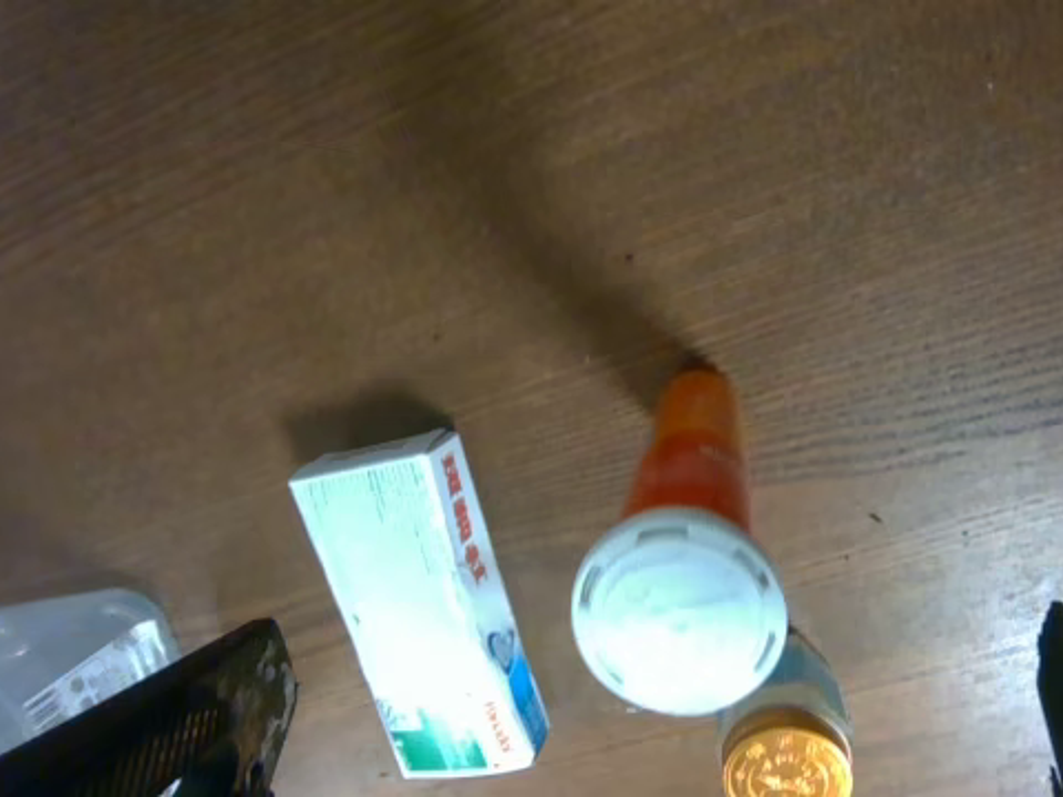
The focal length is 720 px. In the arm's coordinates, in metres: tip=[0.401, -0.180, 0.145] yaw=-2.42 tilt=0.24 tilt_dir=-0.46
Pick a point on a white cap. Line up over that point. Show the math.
White cap: at (678, 598)
Where the gripper would land: (646, 595)
Offset right in the image ≈ 0.005 m
Offset up in the image ≈ 0.000 m
Image right, in the arm's axes = (cos(yaw), sin(yaw)) = (cos(-2.42), sin(-2.42)) = (-0.751, -0.661)
Image up, in the arm's axes = (-sin(yaw), cos(yaw)) = (0.661, -0.751)
Move = offset right · image right + offset up · image up = 0.005 · (-0.751, -0.661) + 0.000 · (0.661, -0.751) = (-0.004, -0.003) m
New position = tip + move = (0.401, -0.180) + (-0.004, -0.003) = (0.397, -0.183) m
Distance to move = √((-0.004)² + (-0.003)²) = 0.005 m
Lined up to begin with (within 0.02 m)? 0.005 < 0.02, so yes
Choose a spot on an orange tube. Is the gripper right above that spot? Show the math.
Orange tube: at (694, 463)
Where the gripper would land: (646, 595)
Offset right in the image ≈ 0.006 m
Offset up in the image ≈ 0.010 m
Image right, in the arm's axes = (cos(yaw), sin(yaw)) = (cos(-2.42), sin(-2.42)) = (-0.751, -0.661)
Image up, in the arm's axes = (-sin(yaw), cos(yaw)) = (0.661, -0.751)
Move = offset right · image right + offset up · image up = 0.006 · (-0.751, -0.661) + 0.010 · (0.661, -0.751) = (0.002, -0.011) m
New position = tip + move = (0.401, -0.180) + (0.002, -0.011) = (0.403, -0.191) m
Distance to move = √(0.002² + (-0.011)²) = 0.011 m
Lined up (within 0.02 m)? 0.011 < 0.02, so yes
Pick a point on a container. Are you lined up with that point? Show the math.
Container: at (787, 729)
Where the gripper would land: (646, 595)
Offset right in the image ≈ 0.035 m
Offset up in the image ≈ -0.087 m
Image right, in the arm's axes = (cos(yaw), sin(yaw)) = (cos(-2.42), sin(-2.42)) = (-0.751, -0.661)
Image up, in the arm's axes = (-sin(yaw), cos(yaw)) = (0.661, -0.751)
Move = offset right · image right + offset up · image up = 0.035 · (-0.751, -0.661) + (-0.087) · (0.661, -0.751) = (-0.084, 0.042) m
New position = tip + move = (0.401, -0.180) + (-0.084, 0.042) = (0.317, -0.138) m
Distance to move = √((-0.084)² + 0.042²) = 0.094 m
Lined up (within 0.02 m)? 0.094 ≥ 0.02, so no
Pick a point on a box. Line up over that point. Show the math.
Box: at (388, 505)
Where the gripper would land: (646, 595)
Offset right in the image ≈ -0.094 m
Offset up in the image ≈ -0.029 m, after correcting for the viewing angle (in raw pixels, the point is above the landing spot)
Image right, in the arm's axes = (cos(yaw), sin(yaw)) = (cos(-2.42), sin(-2.42)) = (-0.751, -0.661)
Image up, in the arm's axes = (-sin(yaw), cos(yaw)) = (0.661, -0.751)
Move = offset right · image right + offset up · image up = -0.094 · (-0.751, -0.661) + (-0.029) · (0.661, -0.751) = (0.051, 0.084) m
New position = tip + move = (0.401, -0.180) + (0.051, 0.084) = (0.452, -0.096) m
Distance to move = √(0.051² + 0.084²) = 0.098 m
Lined up to begin with (within 0.02 m)? 0.098 ≥ 0.02, so no
